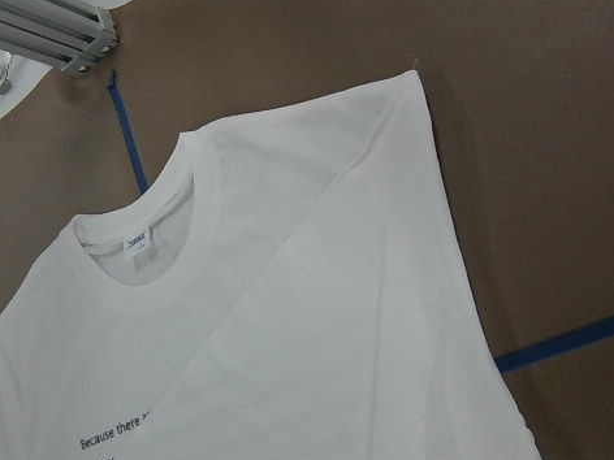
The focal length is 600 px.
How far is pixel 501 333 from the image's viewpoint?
0.372 metres

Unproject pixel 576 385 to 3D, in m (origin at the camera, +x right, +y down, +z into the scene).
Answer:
(0.154, 0.088, 0.351)

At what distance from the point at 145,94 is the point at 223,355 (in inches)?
9.56

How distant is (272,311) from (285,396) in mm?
62

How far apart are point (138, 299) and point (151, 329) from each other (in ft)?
0.097

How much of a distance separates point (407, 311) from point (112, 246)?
28.6 centimetres

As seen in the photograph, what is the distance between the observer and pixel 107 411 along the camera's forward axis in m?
0.537

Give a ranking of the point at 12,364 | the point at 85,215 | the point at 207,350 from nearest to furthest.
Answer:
1. the point at 207,350
2. the point at 85,215
3. the point at 12,364

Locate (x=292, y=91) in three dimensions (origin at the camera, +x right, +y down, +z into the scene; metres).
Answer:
(-0.011, -0.106, 0.457)

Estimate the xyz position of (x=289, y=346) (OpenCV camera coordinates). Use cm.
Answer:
(-1.3, 8.5, 44.4)

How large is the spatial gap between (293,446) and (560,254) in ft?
0.743

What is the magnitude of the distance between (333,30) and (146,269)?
25.6cm

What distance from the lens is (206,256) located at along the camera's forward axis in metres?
0.489

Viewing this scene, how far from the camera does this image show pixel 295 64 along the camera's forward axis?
45.7cm

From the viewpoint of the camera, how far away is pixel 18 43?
50.0 cm

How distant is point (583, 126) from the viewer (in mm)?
354

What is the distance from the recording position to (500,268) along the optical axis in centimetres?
37.4

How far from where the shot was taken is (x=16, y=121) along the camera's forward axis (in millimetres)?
628

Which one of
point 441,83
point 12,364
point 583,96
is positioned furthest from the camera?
point 12,364

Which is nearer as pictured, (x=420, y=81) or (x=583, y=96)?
(x=583, y=96)

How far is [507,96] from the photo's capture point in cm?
37.6

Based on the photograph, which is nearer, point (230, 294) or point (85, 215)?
point (230, 294)

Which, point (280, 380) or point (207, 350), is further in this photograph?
point (207, 350)
